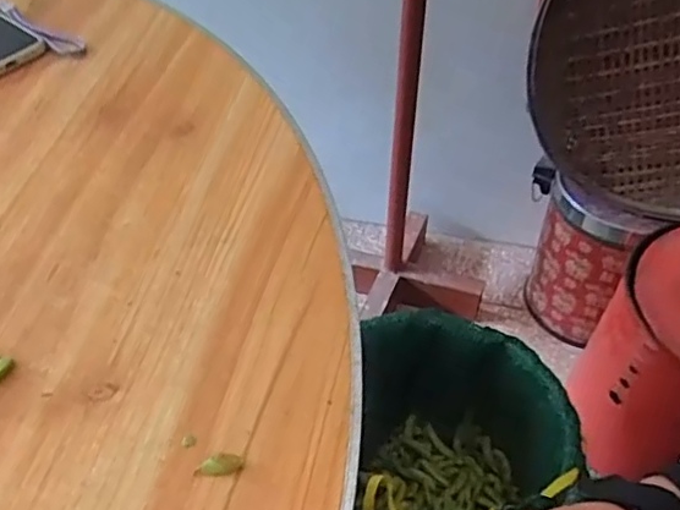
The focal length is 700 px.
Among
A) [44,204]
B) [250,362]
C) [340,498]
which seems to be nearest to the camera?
[340,498]

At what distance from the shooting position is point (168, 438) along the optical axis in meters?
0.35

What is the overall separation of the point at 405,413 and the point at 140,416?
65.4 centimetres

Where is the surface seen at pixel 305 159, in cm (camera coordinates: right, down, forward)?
(-2.5, -6.6, 49.7)

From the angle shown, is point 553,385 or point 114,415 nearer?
point 114,415

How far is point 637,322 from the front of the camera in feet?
3.28

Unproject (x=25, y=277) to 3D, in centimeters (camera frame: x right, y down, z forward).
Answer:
(-19.8, 1.4, 42.6)

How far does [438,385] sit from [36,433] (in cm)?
66.1

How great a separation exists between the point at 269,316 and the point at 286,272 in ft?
0.12

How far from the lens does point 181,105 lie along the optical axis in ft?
1.80

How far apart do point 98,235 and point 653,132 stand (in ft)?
3.23

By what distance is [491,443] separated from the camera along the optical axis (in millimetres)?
953

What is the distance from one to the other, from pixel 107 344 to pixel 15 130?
0.783 ft

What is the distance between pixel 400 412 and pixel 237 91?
0.56 m

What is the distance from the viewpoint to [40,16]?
2.187 ft

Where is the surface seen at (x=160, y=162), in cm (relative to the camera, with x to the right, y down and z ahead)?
(-13.1, -6.8, 51.0)

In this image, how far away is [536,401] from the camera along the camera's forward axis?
33.49 inches

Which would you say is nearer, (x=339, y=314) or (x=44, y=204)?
(x=339, y=314)

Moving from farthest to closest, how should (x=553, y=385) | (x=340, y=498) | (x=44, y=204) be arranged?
(x=553, y=385), (x=44, y=204), (x=340, y=498)

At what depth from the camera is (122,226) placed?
0.46 m

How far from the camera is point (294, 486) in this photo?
1.084ft

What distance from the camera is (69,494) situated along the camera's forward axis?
0.33 metres

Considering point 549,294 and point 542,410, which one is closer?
point 542,410
